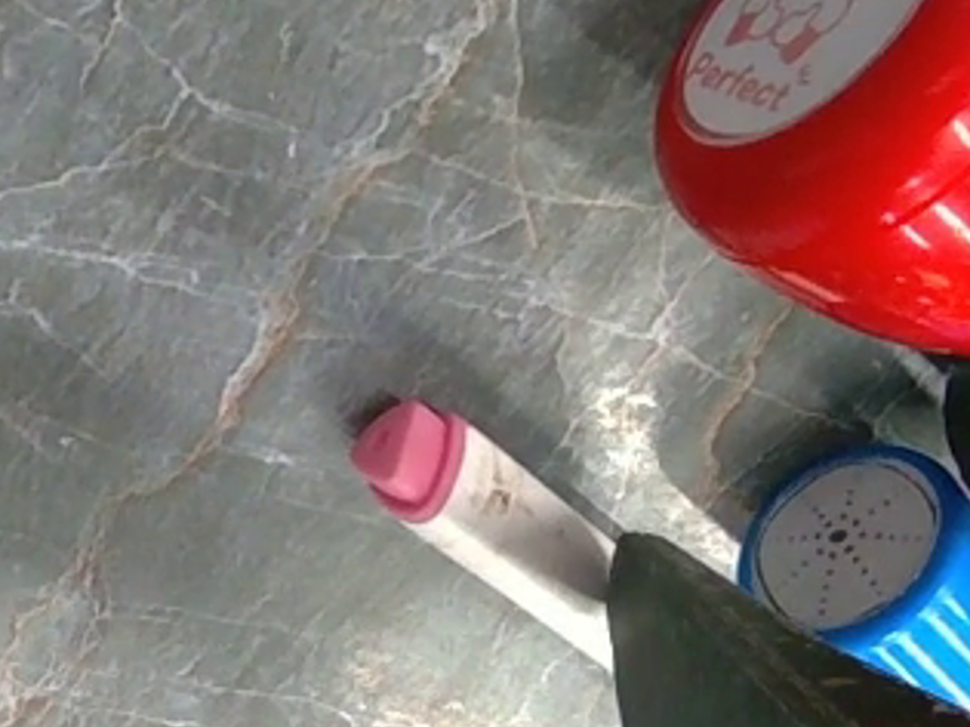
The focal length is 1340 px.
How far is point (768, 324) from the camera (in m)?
0.15
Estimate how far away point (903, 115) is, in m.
0.10
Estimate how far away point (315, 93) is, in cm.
12.3
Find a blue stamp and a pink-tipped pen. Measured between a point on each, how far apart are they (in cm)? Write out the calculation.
Blue stamp: at (906, 586), depth ~ 13.8 cm
Pink-tipped pen: at (478, 494), depth ~ 14.1 cm
Offset in the image plane ~ 4.5 cm
Depth offset = 14.1 - 13.8 = 0.3 cm
Distance = sqrt(offset in the image plane**2 + depth offset**2) = sqrt(4.5**2 + 0.3**2) = 4.5 cm
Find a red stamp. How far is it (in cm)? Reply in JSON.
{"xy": [906, 106], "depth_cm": 9.5}
